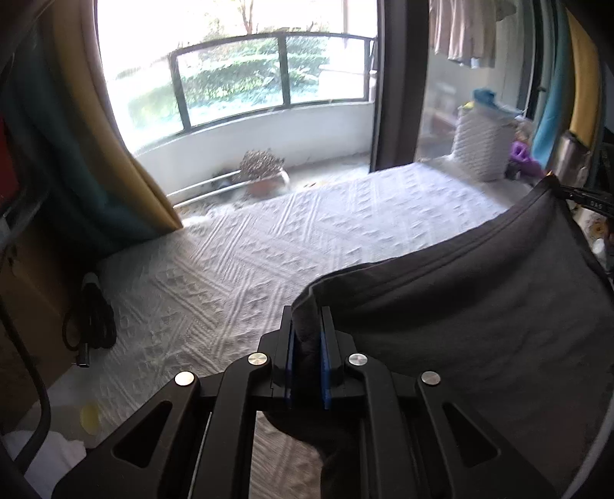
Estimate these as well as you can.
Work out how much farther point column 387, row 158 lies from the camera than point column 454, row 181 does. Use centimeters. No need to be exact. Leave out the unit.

9

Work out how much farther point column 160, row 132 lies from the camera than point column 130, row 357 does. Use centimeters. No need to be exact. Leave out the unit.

113

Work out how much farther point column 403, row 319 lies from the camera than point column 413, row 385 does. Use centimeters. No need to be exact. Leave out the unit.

7

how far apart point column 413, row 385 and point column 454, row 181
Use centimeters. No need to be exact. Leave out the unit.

37

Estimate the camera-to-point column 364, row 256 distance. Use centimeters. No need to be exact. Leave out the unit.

22

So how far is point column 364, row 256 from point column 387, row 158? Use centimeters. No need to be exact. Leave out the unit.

29

